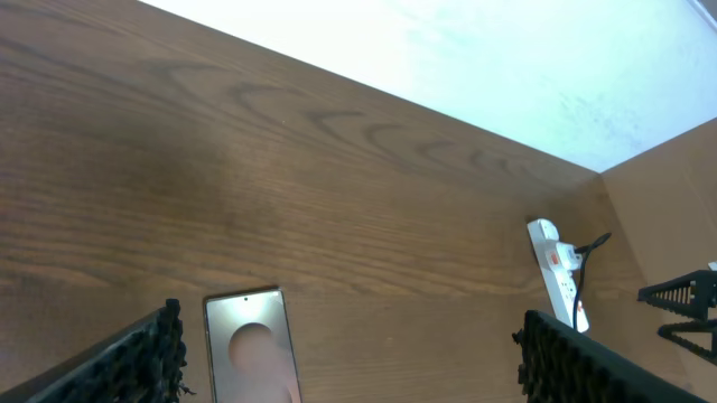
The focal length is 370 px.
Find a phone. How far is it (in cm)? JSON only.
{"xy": [252, 365], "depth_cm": 34.0}
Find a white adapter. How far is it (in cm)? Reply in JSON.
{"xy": [558, 259], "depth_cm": 63.1}
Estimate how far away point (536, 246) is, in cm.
68.4
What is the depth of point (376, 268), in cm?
47.5
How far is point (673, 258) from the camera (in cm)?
86.0
